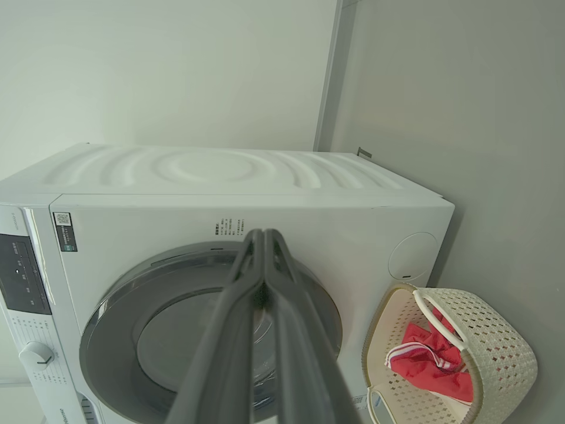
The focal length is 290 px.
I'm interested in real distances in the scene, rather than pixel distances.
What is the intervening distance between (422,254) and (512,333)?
0.526 feet

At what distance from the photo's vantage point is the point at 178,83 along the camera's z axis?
0.801 meters

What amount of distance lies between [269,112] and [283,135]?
9.0cm

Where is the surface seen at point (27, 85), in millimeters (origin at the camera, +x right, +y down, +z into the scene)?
(-681, -340, 689)

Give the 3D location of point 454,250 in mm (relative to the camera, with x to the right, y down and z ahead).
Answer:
(290, 66, 521)

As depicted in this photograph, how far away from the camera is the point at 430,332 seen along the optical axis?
0.504m

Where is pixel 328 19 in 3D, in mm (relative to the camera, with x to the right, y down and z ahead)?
(133, -563, 853)

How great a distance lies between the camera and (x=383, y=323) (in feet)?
1.831

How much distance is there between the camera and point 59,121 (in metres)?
0.747

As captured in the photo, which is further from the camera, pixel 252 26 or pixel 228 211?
pixel 252 26

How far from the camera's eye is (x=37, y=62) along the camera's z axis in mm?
676

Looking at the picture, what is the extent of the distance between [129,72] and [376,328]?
867 mm

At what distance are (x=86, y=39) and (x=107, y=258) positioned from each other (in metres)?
0.668

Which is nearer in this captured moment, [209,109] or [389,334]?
[389,334]

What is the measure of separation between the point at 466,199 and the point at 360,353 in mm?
353

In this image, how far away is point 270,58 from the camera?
855 millimetres

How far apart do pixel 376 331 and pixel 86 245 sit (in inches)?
20.45

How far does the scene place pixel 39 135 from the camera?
74.3 centimetres

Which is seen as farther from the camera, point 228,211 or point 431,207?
point 431,207

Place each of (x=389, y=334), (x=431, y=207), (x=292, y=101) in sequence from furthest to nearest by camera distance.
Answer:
(x=292, y=101) → (x=389, y=334) → (x=431, y=207)

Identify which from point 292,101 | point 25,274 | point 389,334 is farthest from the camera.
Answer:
point 292,101

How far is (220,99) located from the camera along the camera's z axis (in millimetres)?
841

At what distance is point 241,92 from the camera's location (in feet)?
2.811
